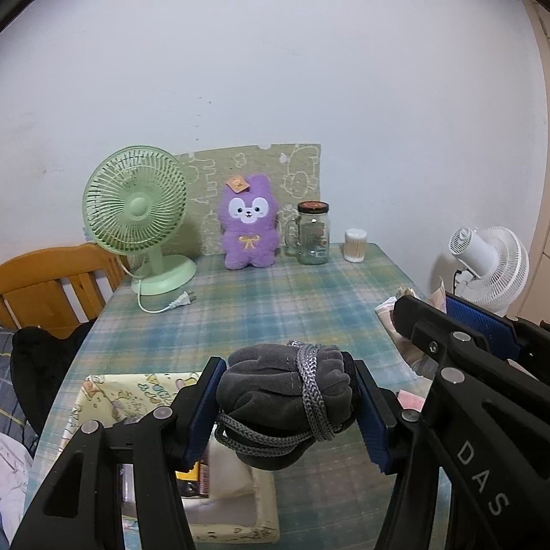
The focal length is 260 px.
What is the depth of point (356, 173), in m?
0.62
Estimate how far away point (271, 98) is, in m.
0.48
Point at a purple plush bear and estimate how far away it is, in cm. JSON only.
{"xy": [247, 214], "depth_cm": 55.9}
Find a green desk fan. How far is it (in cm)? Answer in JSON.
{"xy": [134, 199], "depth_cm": 38.2}
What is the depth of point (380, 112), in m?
0.52
